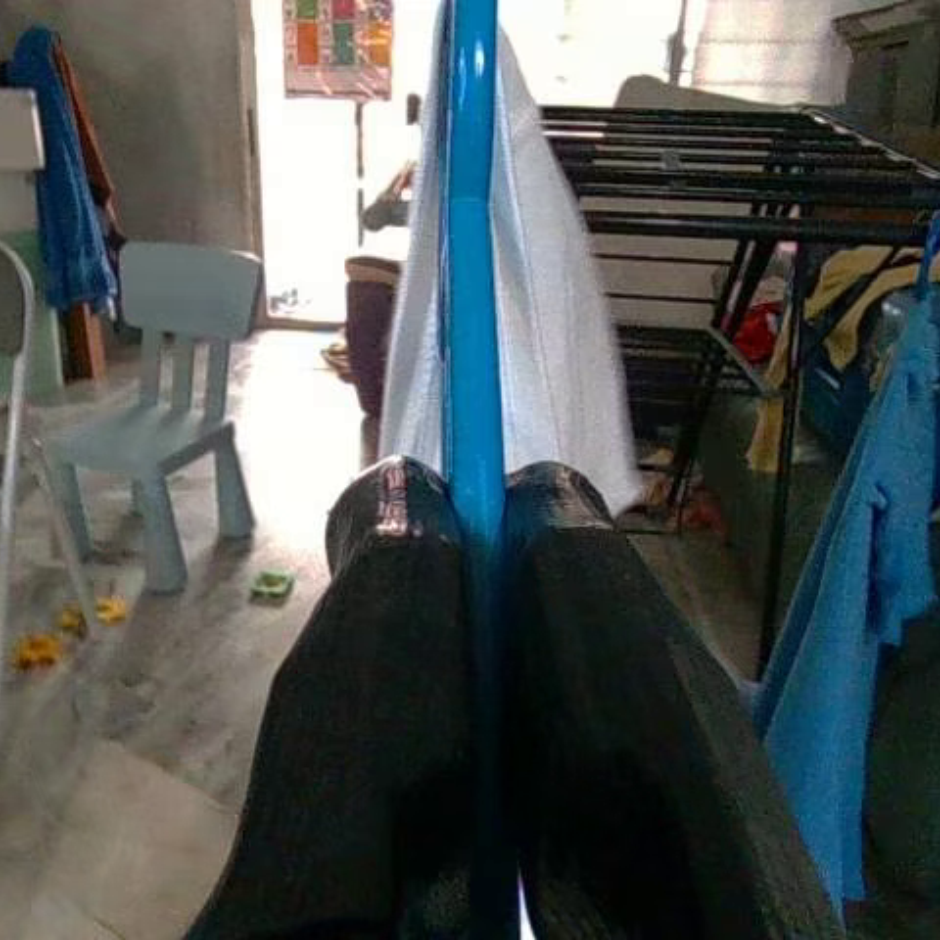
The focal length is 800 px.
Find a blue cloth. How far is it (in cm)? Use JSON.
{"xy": [866, 578], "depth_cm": 66.1}
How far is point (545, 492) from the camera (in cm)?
8.7
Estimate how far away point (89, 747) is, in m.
1.187
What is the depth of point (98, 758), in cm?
116.8
